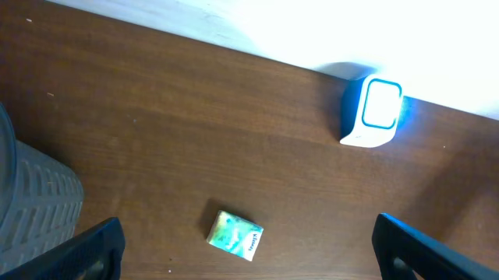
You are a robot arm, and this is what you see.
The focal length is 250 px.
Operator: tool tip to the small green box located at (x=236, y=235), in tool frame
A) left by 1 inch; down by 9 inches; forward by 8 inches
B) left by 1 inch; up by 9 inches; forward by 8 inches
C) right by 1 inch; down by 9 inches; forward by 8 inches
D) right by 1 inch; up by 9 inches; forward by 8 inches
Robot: A
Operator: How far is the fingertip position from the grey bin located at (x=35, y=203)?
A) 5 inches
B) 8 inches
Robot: B
